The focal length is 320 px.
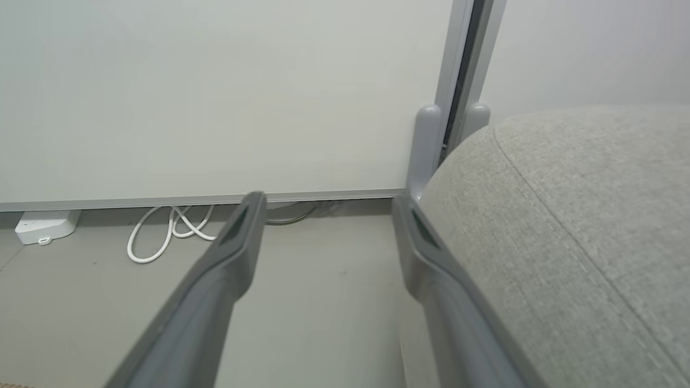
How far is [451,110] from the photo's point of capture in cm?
52.1

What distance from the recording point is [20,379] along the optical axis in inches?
14.77

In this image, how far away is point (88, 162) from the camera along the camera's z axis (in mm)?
495

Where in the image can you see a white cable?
(174,228)

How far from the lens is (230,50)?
0.418 m

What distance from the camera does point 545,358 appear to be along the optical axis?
0.418ft

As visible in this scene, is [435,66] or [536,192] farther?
[435,66]

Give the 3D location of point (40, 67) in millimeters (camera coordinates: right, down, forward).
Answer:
(-418, -174, 402)

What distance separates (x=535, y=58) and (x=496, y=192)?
388 millimetres

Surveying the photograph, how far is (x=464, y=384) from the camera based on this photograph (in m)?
0.059

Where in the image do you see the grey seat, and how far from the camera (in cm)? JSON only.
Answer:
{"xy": [602, 247], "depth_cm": 13.3}

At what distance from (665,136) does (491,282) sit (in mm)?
131

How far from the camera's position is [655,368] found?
0.099 m

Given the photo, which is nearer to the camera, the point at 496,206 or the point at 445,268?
the point at 445,268

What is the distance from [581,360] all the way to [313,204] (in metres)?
0.570

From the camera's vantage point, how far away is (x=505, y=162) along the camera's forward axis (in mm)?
202

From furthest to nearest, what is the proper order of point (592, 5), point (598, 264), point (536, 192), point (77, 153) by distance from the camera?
point (77, 153) → point (592, 5) → point (536, 192) → point (598, 264)

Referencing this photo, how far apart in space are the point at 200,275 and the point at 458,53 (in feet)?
1.580

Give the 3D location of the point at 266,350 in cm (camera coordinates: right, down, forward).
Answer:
(-10.7, 21.1, 42.9)

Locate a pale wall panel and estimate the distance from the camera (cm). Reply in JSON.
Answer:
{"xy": [178, 71], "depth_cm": 42.7}
